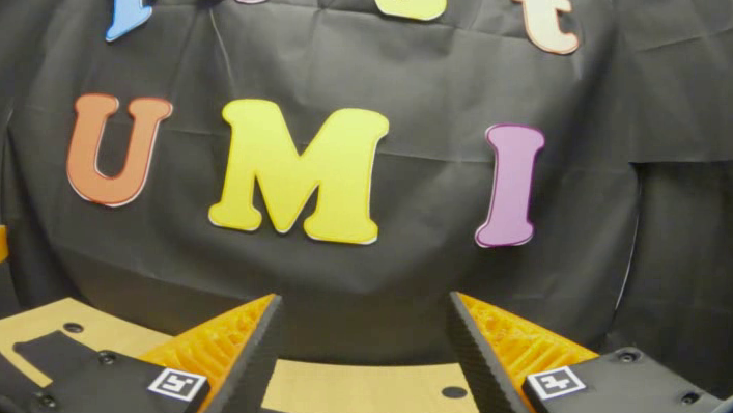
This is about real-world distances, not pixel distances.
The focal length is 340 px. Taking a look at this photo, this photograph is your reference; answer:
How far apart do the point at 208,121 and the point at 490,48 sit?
719 millimetres

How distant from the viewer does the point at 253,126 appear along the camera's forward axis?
639mm

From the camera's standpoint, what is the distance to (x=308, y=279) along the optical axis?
2.136 feet

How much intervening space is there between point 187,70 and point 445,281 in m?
0.793

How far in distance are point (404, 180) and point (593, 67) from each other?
2.285 ft

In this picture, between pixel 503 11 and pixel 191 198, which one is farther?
pixel 503 11

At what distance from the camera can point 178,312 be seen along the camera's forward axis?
64.2 centimetres

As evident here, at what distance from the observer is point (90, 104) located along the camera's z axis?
54.9cm

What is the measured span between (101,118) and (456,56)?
0.885 metres

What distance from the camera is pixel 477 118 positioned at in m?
0.709

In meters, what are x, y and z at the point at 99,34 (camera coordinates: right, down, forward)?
(-0.695, -0.461, 0.524)

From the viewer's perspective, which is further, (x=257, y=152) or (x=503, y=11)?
(x=503, y=11)

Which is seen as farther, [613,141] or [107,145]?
[613,141]

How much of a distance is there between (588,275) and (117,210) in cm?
118.2

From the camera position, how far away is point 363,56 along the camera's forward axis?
2.235 ft

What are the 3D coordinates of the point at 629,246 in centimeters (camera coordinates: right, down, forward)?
(76.1, 16.6, 73.9)

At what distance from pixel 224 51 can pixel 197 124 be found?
0.202 m

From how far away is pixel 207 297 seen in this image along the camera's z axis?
2.097ft

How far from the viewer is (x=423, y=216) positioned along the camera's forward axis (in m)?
0.683

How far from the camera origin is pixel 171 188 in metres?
0.620

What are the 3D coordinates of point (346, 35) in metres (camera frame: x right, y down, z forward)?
(-0.047, -0.447, 0.677)
